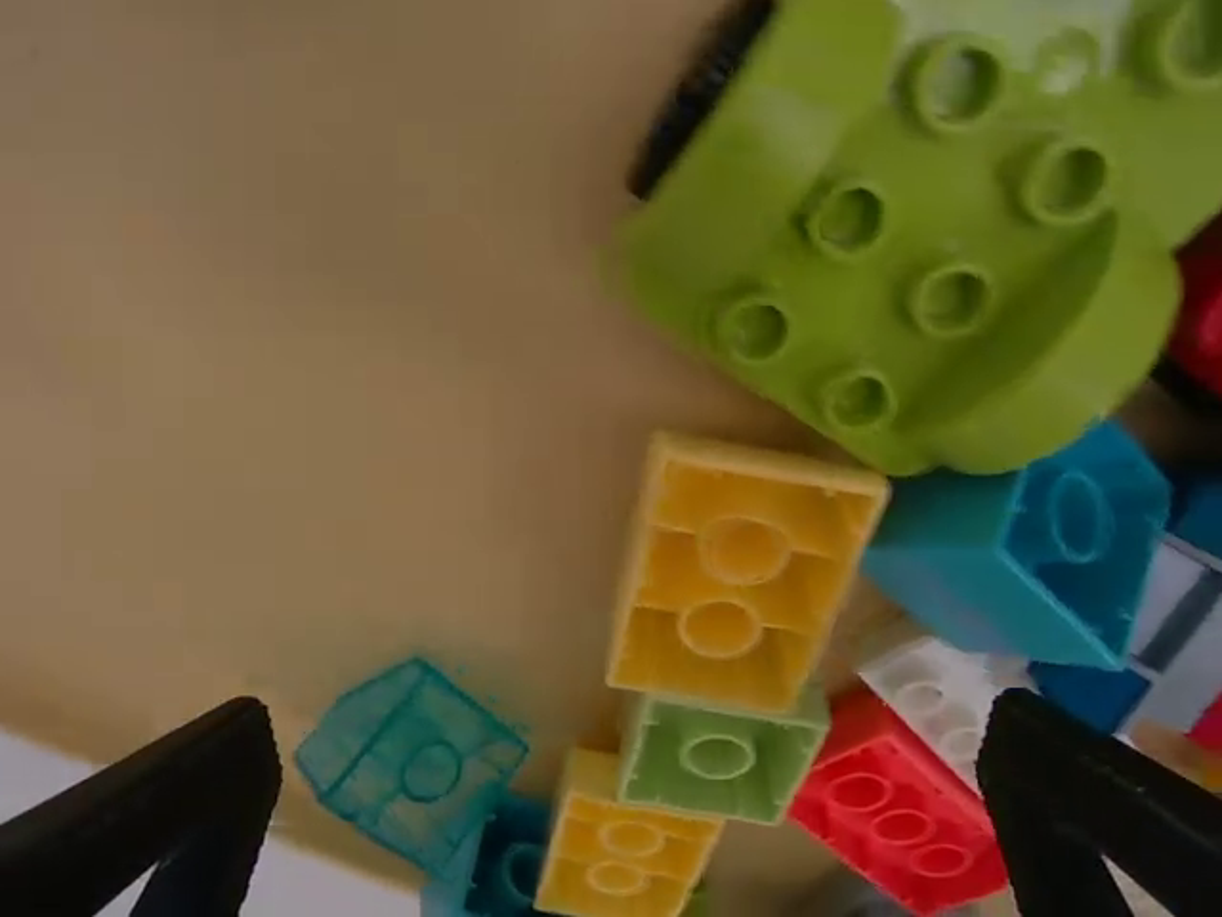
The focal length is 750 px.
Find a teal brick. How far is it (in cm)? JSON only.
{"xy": [413, 755], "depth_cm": 16.0}
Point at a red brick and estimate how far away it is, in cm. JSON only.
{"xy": [898, 803], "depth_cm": 15.9}
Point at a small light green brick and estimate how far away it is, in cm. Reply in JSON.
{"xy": [720, 755], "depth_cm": 14.0}
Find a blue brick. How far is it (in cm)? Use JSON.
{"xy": [1032, 545], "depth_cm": 10.2}
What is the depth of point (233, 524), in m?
0.147
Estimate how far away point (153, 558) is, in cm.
15.4
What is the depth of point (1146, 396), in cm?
11.2
